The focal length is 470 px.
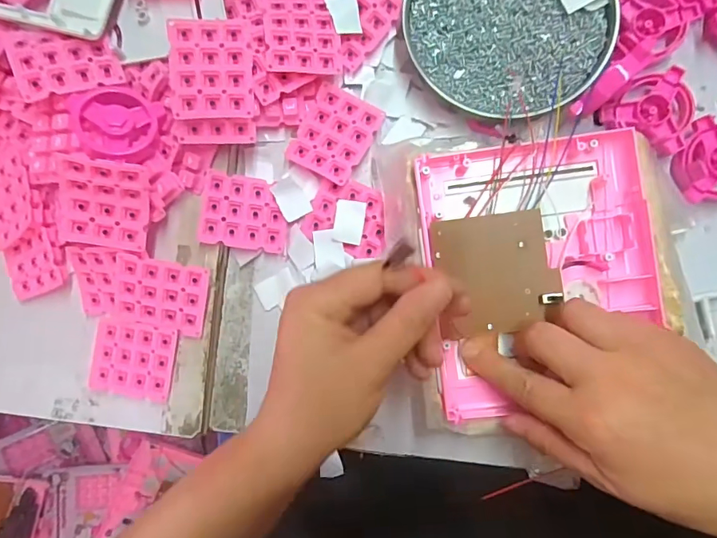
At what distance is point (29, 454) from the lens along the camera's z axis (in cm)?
70.6

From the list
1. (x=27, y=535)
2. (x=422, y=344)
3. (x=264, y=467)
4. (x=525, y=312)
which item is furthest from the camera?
(x=27, y=535)

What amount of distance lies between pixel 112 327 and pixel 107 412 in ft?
0.20

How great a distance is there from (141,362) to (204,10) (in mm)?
240

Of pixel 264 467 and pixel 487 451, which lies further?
pixel 487 451

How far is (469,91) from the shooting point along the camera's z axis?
1.070ft

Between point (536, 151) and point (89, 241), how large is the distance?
0.29 meters

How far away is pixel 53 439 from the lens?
2.377ft

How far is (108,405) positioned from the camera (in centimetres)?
33.3

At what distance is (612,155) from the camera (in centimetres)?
28.7

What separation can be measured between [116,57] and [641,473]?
38.0 cm

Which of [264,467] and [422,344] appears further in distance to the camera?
[422,344]

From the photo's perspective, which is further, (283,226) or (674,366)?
(283,226)

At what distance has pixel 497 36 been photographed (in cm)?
32.4

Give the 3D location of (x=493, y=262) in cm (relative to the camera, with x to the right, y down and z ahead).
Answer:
(8.3, -0.4, 29.3)

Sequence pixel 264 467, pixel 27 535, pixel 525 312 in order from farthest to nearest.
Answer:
pixel 27 535 > pixel 525 312 > pixel 264 467

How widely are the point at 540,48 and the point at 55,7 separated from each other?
31.7 cm

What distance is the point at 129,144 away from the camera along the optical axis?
300 mm

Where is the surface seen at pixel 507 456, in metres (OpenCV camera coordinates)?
(0.101, 0.127, 0.319)

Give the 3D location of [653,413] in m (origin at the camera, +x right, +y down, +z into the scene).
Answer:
(0.137, 0.067, 0.219)

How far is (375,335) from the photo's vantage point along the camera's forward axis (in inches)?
8.97

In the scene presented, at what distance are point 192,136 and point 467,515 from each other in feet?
1.23

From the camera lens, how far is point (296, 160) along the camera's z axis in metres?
0.33
